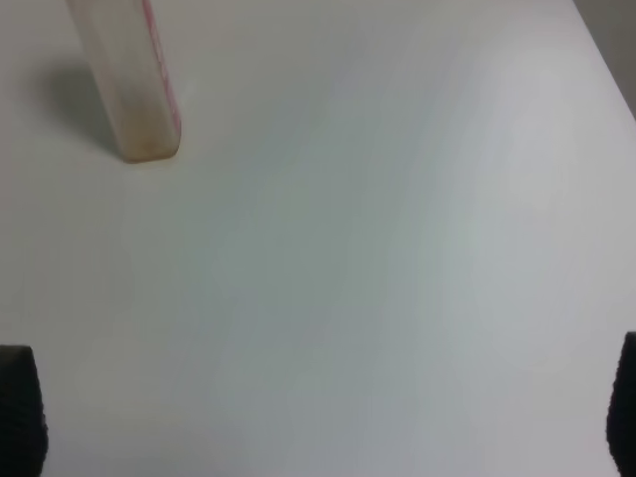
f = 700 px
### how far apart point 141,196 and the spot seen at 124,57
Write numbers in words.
nine centimetres

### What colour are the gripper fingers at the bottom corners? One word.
Black

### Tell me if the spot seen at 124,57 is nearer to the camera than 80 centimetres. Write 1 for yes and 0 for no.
1

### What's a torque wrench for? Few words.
Tightening bolts to a set torque

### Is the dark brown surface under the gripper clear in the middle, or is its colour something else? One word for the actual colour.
White

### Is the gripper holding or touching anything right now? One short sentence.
No, there's nothing between the fingers.

